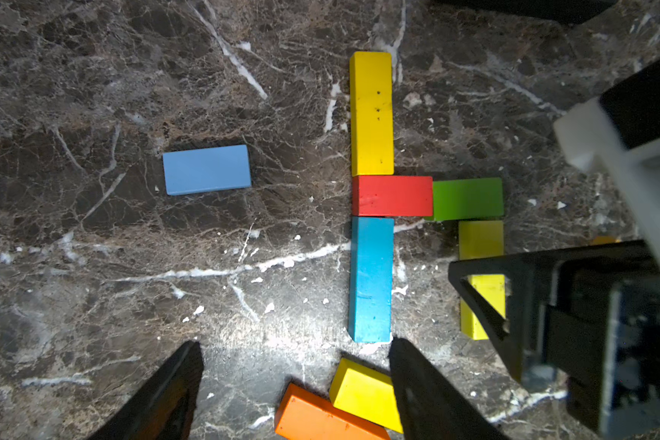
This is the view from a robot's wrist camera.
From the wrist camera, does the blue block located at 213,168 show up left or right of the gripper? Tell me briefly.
Easy: left.
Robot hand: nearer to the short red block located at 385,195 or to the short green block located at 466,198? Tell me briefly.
Go with the short red block.
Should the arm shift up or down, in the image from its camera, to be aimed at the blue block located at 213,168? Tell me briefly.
Up, toward the blue block located at 213,168.
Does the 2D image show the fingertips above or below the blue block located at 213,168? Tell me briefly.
In the 2D image, the fingertips are below the blue block located at 213,168.
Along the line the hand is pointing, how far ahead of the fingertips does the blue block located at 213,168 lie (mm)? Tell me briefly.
Approx. 116 mm.
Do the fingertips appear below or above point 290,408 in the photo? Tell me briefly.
The fingertips appear above point 290,408 in the photo.
